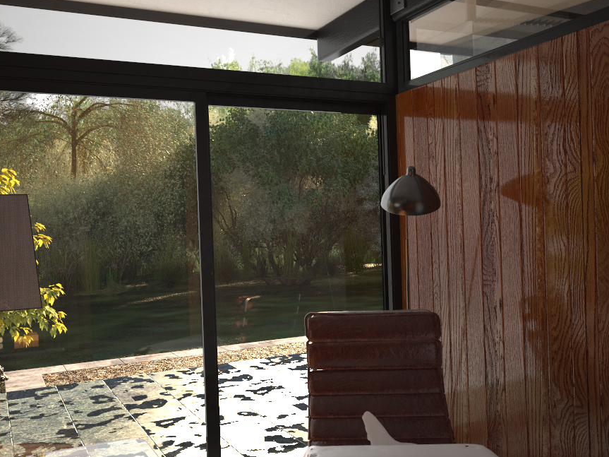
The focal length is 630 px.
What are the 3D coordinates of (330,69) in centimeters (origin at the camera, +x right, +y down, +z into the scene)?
(14, -83, 327)

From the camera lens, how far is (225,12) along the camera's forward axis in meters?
3.01

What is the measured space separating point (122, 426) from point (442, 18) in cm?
246

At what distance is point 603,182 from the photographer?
2.32 metres

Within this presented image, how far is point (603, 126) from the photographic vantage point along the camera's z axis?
2.31 metres

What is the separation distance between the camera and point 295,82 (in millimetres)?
3155

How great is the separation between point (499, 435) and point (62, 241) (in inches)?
82.9

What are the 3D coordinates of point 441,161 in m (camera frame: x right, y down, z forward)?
(0.68, -0.33, 3.11)

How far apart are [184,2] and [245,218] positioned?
1053 mm

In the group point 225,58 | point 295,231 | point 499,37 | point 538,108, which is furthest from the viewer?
point 295,231

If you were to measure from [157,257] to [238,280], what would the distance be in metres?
0.44

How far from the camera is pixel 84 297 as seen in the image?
2690 millimetres

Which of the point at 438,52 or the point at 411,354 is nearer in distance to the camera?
the point at 411,354

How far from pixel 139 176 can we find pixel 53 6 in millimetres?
799

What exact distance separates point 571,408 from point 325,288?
1301 millimetres

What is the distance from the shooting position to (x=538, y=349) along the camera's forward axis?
2.61 meters

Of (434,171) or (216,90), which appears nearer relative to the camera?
(216,90)

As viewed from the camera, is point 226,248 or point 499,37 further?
point 226,248

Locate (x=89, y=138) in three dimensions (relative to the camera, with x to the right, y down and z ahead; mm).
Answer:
(-937, -394, 2712)

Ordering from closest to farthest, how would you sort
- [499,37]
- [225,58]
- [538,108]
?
1. [538,108]
2. [499,37]
3. [225,58]

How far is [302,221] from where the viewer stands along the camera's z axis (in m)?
3.23

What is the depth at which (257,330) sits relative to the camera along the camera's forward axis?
3.11 m

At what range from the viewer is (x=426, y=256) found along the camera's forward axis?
10.6 ft
